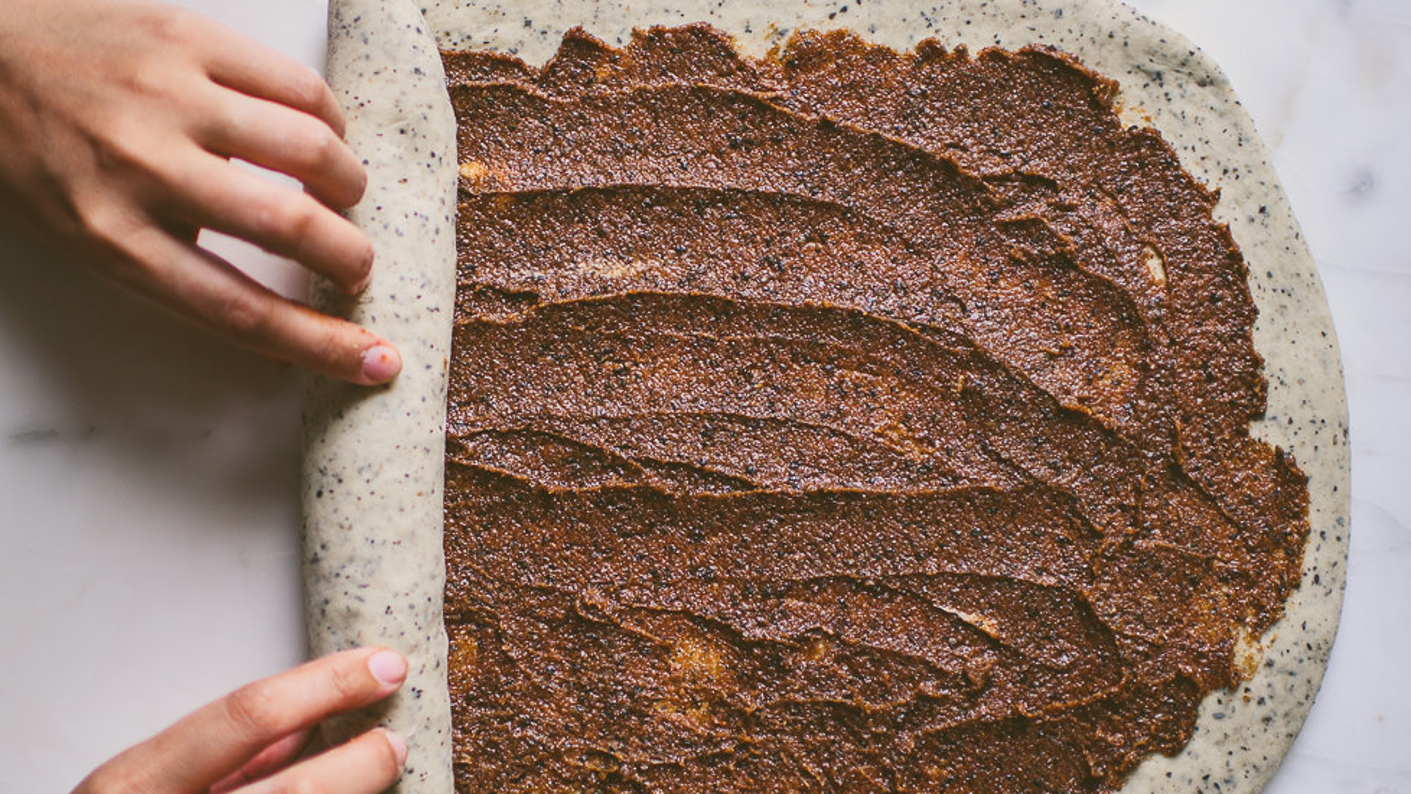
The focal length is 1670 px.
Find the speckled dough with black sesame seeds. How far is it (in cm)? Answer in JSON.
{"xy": [851, 94], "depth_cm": 49.1}
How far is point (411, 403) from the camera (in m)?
0.466
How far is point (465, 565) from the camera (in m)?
0.488
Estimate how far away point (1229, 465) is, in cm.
49.3
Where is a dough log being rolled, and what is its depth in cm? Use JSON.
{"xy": [393, 422], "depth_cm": 46.5}
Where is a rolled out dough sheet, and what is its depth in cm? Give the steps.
Location: (409, 452)
Opposite edges: (362, 302), (1332, 633)
Size in the image = √((1332 - 362)² + (633 - 302)²) = 1025 px
True size ≈ 30.0 cm
Distance from the camera = focal length · true size / size in the image = 1670 · 30.0 / 1025 = 48.9 cm
